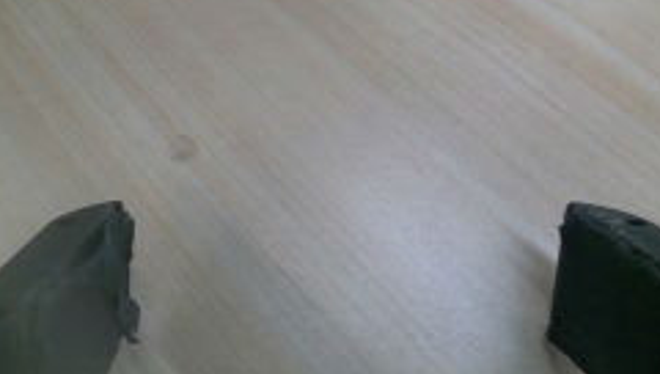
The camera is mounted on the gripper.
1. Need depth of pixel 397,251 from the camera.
Estimated at 115 mm.
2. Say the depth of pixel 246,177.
Somewhere near 123 mm.
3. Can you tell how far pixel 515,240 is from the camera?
Approximately 115 mm.
